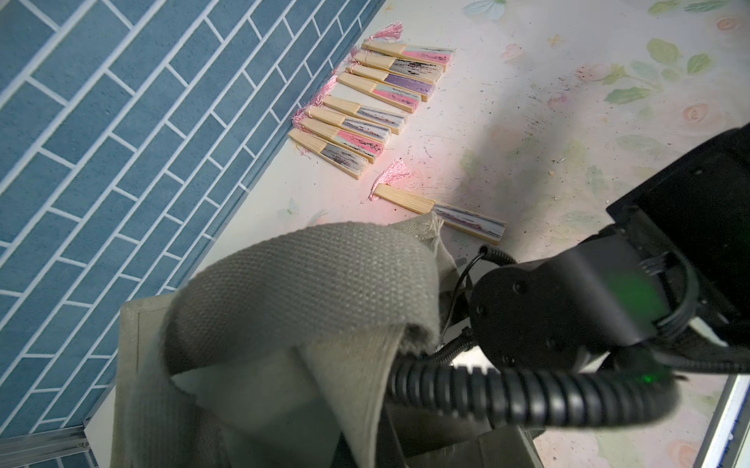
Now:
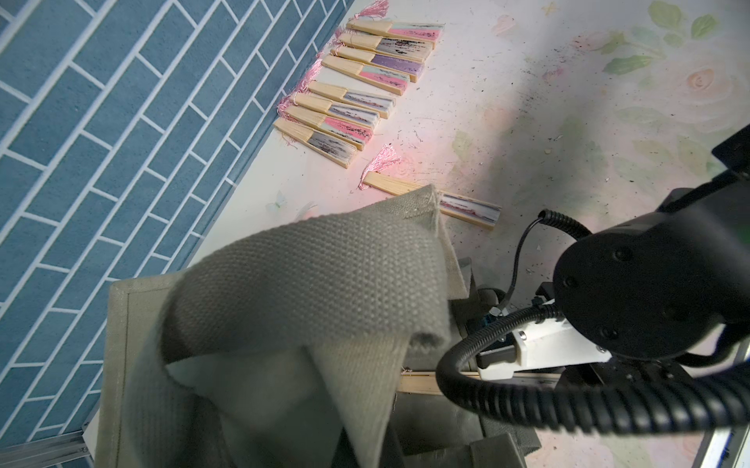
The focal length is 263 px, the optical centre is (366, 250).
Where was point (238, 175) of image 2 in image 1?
[251, 181]
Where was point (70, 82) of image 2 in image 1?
[104, 88]
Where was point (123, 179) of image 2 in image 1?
[144, 180]
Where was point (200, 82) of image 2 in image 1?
[223, 93]
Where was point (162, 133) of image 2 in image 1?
[184, 138]
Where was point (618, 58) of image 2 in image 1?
[619, 89]
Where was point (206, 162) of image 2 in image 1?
[222, 167]
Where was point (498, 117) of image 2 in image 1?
[505, 138]
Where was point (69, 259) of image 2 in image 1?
[87, 254]
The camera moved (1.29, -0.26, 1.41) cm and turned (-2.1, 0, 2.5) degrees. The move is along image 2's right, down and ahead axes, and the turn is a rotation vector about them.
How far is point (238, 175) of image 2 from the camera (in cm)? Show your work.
Match in image 1: (251, 181)
Lens distortion: small
With the camera's turn undone = (251, 181) rotated by (2.1, 0, -2.5) degrees = (247, 176)
Parallax in x = 247 - 238 = 9 px, too small to triangulate
Depth ~ 54.7 cm
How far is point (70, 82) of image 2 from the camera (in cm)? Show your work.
Match in image 1: (104, 88)
Lens distortion: small, but non-square pixels can throw off triangulation
Depth ~ 33.0 cm
